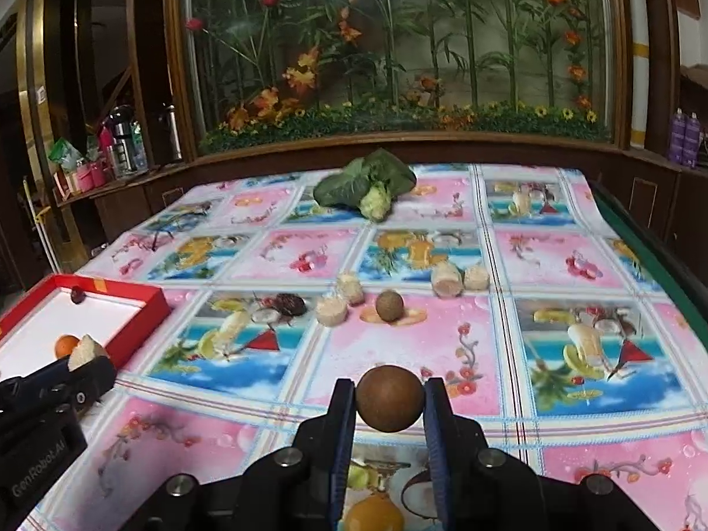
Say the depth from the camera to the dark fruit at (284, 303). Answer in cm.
28.9 centimetres
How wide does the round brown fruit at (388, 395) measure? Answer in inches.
0.8 inches
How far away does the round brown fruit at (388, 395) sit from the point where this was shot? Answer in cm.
10.2 centimetres
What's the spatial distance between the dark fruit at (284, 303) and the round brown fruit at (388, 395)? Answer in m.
0.206 metres
